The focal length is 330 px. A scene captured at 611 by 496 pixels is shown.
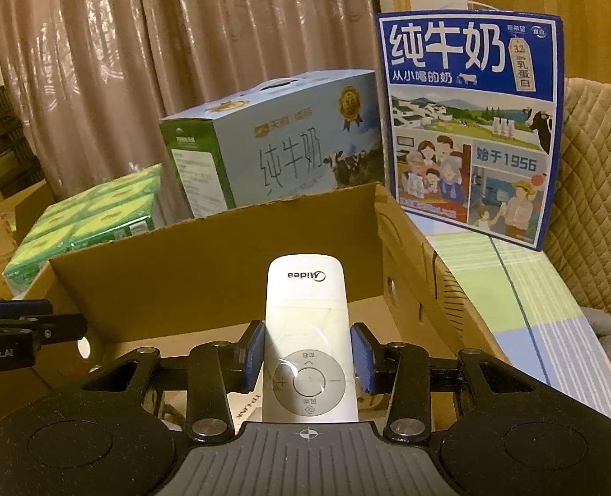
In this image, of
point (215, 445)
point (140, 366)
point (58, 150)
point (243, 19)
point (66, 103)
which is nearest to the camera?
point (215, 445)

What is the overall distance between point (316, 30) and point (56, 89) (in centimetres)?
124.8

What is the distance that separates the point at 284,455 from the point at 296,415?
7.3cm

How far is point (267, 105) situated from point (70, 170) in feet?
5.363

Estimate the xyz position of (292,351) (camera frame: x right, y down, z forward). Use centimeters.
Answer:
(-0.5, 4.2, 13.4)

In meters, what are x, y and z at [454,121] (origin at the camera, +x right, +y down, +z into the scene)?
(0.177, -0.151, 0.353)

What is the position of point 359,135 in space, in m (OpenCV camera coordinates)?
(0.072, -0.152, 0.436)

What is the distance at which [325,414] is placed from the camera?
0.388ft

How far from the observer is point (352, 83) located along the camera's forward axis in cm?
39.8

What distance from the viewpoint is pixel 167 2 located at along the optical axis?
3.191ft

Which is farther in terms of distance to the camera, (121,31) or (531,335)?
(121,31)

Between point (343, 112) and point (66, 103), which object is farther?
point (66, 103)

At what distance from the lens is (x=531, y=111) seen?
0.911ft

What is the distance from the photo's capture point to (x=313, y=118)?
1.202ft

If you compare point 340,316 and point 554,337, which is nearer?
point 340,316

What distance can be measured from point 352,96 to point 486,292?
29.0 cm

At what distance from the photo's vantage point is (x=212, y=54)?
3.703 feet

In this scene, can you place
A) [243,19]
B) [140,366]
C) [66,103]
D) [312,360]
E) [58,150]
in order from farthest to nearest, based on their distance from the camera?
[58,150] → [66,103] → [243,19] → [312,360] → [140,366]

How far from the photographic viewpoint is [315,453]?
0.167ft

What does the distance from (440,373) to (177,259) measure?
25.7cm

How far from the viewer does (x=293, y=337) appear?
13.9 centimetres

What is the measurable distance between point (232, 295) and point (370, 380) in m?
0.240

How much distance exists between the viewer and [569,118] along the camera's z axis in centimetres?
36.2
